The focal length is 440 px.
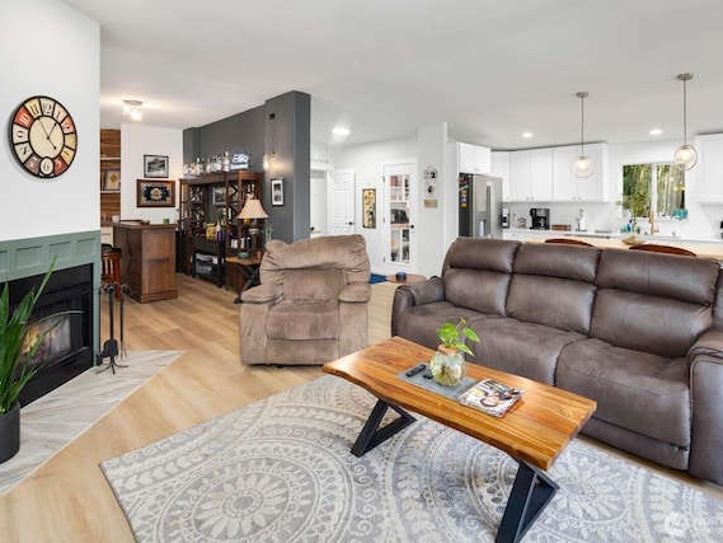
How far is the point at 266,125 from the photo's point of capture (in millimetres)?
5701

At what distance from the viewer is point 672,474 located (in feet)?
6.69

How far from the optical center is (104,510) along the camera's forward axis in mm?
1850

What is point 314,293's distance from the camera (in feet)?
12.5

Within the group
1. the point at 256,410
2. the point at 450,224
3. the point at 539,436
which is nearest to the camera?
the point at 539,436

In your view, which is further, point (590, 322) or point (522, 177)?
point (522, 177)

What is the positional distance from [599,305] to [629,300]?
19 cm

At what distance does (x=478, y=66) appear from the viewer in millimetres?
4019

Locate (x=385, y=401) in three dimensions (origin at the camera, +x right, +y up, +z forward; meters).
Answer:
(0.11, -0.60, 2.01)

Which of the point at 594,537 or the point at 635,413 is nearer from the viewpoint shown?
the point at 594,537

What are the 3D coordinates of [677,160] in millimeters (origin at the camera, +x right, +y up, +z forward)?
(3287, 1149, 4447)

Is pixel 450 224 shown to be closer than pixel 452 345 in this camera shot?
No

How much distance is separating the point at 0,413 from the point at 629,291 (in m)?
3.57

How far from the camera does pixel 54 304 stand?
3.07 metres

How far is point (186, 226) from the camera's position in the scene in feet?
25.3

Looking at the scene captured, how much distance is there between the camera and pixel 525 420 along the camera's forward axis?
5.41 ft

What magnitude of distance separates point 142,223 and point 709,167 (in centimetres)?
805

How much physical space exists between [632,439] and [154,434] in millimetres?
2514

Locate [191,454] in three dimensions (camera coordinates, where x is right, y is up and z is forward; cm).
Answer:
(-86, -92, 224)

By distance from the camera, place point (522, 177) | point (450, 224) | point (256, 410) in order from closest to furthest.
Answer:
point (256, 410) < point (450, 224) < point (522, 177)

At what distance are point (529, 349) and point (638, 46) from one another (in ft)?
8.80

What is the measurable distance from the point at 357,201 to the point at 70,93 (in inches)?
228

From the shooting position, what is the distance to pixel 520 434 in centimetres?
155
